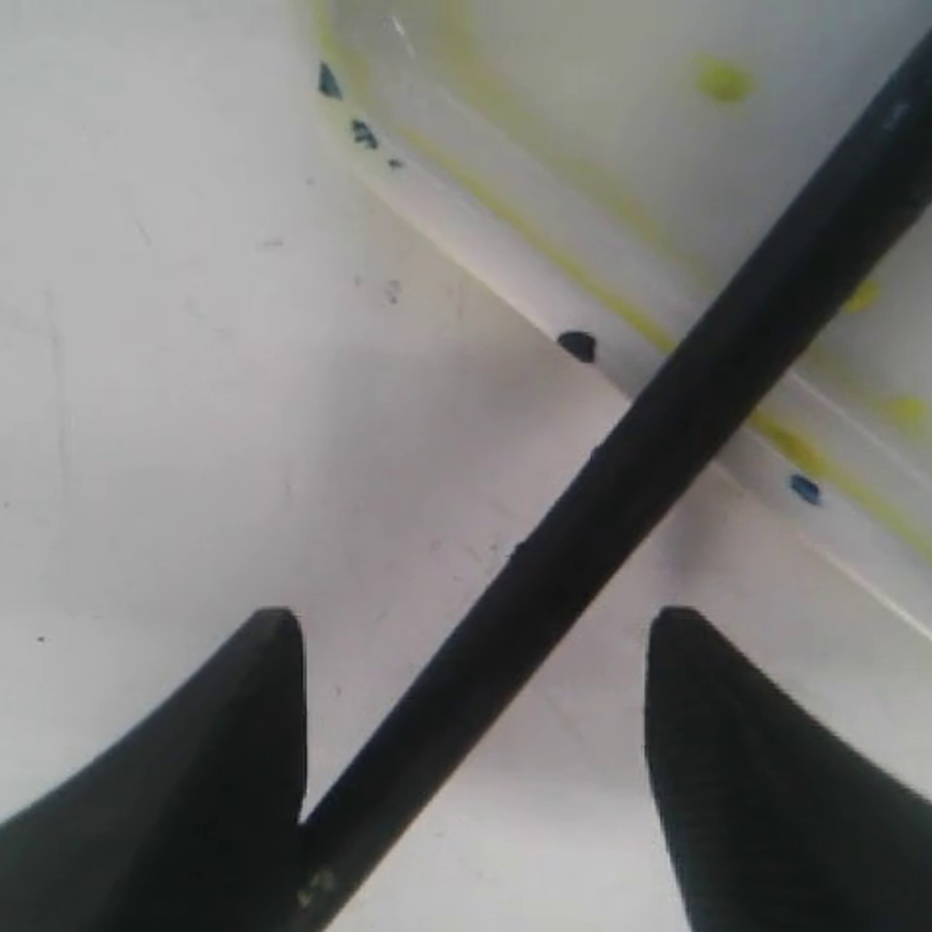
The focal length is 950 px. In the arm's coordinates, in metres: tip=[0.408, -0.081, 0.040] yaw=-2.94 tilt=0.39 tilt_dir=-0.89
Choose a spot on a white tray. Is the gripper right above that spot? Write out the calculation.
White tray: at (602, 154)
Where the gripper would land: (476, 676)
Gap right in the picture ≈ 0.015 m
Gap up in the picture ≈ 0.069 m
Picture right, in the arm's axes = (cos(yaw), sin(yaw)) = (cos(-2.94), sin(-2.94)) = (-0.980, -0.200)
Picture up, in the arm's axes = (-sin(yaw), cos(yaw)) = (0.200, -0.980)
Move = gap right × picture right + gap up × picture up = 0.015 × (-0.980, -0.200) + 0.069 × (0.200, -0.980) = (-0.001, -0.071) m
New position = tip + move = (0.408, -0.081) + (-0.001, -0.071) = (0.407, -0.152) m
Distance to move = √((-0.001)² + (-0.071)²) = 0.071 m
Lined up (within 0.02 m)? 0.071 ≥ 0.02, so no
